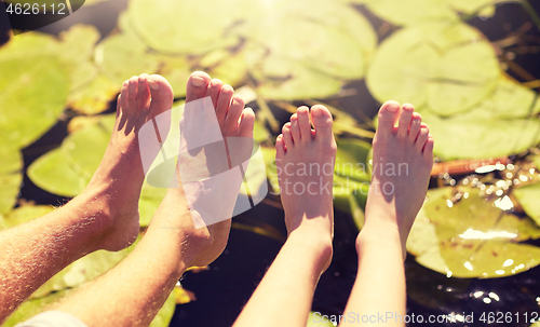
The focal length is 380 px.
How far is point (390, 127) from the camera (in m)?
0.573
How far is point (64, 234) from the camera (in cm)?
46.5
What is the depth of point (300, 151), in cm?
58.7
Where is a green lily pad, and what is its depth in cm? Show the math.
Location: (434, 67)
Edges: (368, 70), (498, 65)
Size in the image = sqrt((498 - 368)**2 + (70 - 65)**2) = 130 px
Real size ~ 23.0 cm
Distance = focal length * real size / size in the image = 380 * 23.0 / 130 = 67.2 cm
